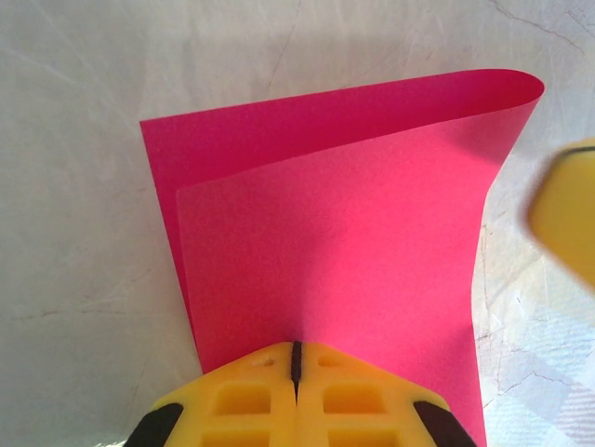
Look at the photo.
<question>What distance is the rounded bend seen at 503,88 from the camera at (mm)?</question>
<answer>approximately 100 mm</answer>
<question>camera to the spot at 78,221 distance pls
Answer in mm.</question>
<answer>approximately 56 mm</answer>
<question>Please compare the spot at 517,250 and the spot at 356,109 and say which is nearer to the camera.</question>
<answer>the spot at 356,109</answer>
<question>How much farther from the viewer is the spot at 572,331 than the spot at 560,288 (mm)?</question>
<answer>approximately 37 mm</answer>
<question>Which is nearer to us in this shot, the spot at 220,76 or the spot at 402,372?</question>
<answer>the spot at 220,76</answer>
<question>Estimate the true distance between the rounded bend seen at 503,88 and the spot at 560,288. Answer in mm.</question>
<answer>approximately 130 mm</answer>
